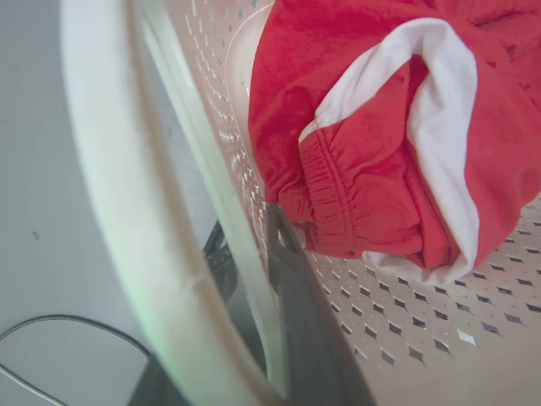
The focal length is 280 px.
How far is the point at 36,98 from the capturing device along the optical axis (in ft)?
1.251

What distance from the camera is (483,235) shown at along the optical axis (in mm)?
184

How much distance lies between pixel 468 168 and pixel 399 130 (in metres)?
0.051

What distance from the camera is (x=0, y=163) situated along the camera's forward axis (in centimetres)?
38.3

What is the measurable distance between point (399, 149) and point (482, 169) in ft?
0.178

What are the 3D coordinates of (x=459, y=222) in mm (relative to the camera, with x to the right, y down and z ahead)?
(118, 12, 175)

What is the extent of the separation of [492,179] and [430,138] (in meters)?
0.054

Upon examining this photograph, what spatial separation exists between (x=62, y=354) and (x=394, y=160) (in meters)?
0.441

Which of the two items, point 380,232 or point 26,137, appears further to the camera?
point 26,137

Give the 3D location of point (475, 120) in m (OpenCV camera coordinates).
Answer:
(0.129, -0.051, 0.172)

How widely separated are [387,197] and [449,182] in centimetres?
3.8

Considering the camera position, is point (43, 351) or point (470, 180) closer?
point (470, 180)

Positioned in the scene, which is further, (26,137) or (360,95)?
(26,137)

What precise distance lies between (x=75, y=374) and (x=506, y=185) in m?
0.492

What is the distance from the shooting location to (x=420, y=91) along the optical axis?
17.3 cm

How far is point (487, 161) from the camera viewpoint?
0.578 feet

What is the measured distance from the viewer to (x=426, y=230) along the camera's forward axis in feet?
0.595

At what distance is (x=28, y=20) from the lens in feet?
1.195

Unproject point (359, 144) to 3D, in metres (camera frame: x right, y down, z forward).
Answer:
(0.057, -0.037, 0.177)

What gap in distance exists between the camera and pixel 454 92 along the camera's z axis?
0.537 feet

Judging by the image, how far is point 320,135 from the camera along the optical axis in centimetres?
18.2
